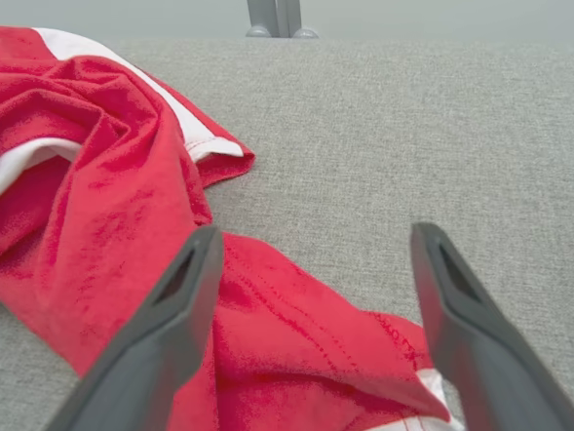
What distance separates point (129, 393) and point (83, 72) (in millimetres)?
146

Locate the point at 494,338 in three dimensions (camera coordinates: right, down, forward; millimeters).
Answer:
(32, 19, 75)

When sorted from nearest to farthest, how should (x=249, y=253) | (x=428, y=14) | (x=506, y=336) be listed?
(x=506, y=336), (x=249, y=253), (x=428, y=14)

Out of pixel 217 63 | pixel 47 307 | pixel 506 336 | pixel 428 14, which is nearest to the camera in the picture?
pixel 506 336

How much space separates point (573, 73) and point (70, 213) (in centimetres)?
30.5

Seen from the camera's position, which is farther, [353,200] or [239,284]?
[353,200]

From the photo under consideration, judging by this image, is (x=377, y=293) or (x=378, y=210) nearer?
(x=377, y=293)

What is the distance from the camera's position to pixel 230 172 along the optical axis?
245 millimetres

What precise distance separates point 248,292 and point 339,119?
0.482 ft

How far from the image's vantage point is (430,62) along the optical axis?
32.5 cm

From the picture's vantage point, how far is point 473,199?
221mm

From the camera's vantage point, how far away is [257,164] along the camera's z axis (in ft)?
0.822

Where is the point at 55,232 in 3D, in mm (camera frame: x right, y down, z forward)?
(-76, 5, 159)

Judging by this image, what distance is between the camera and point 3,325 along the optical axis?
0.650ft

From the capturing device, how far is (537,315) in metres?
0.179

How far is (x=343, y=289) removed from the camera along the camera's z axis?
19.3cm

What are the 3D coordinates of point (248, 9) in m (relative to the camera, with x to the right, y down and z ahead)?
(-0.052, -0.288, 0.661)

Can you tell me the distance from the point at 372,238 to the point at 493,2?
50.5 centimetres

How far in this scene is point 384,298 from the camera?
18.9cm

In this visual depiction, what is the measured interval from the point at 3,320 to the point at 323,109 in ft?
0.634

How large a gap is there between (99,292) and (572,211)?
197 millimetres

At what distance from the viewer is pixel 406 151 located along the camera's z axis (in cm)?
24.8

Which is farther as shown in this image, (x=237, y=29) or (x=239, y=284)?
(x=237, y=29)
